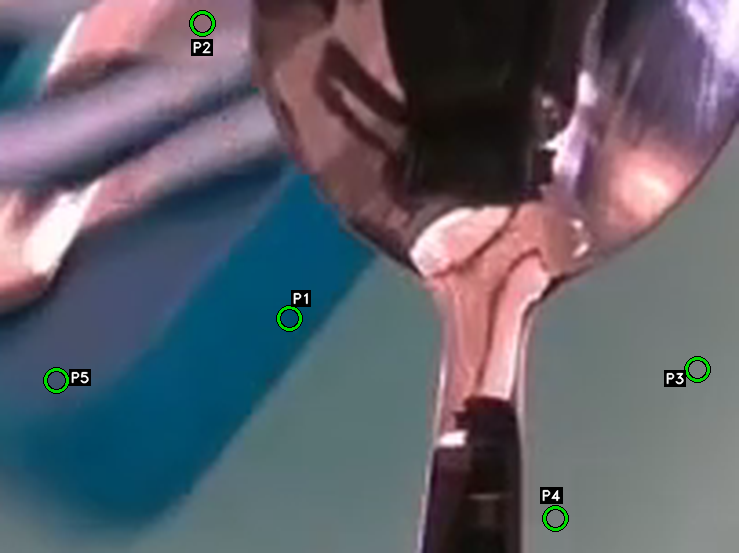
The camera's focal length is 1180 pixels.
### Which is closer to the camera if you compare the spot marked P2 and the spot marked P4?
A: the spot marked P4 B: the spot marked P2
A

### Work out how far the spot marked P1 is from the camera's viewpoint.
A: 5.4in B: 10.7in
B

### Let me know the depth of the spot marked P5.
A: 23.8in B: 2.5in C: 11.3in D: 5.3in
C

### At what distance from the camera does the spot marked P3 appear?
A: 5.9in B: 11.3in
B

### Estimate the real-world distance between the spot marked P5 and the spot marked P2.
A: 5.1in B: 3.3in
A

